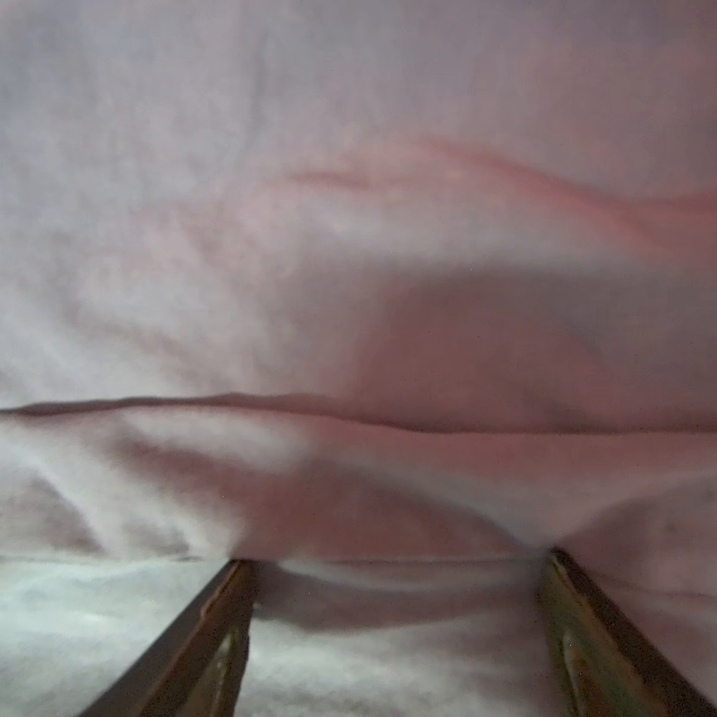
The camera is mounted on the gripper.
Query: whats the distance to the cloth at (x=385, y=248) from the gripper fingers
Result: roughly 7.3 centimetres
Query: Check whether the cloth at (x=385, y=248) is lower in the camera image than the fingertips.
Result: no
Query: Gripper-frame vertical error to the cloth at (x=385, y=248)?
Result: up 6.7 centimetres
